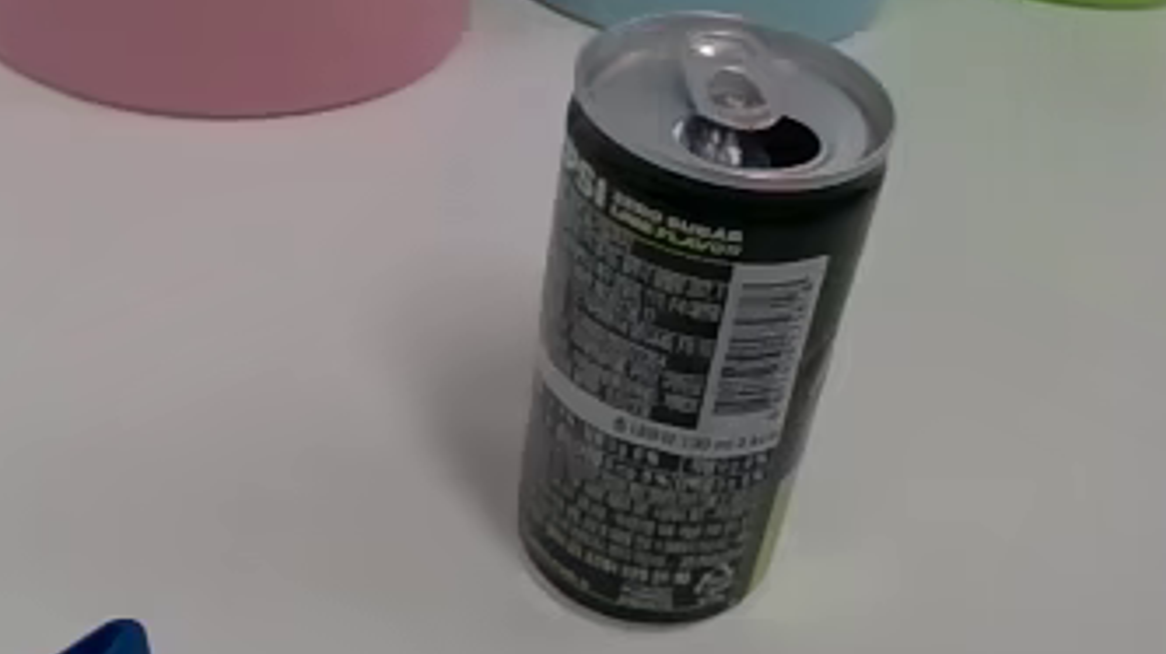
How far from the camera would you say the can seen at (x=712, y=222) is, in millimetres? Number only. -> 205
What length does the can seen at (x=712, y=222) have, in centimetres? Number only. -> 11.2
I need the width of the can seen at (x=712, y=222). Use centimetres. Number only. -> 4.9
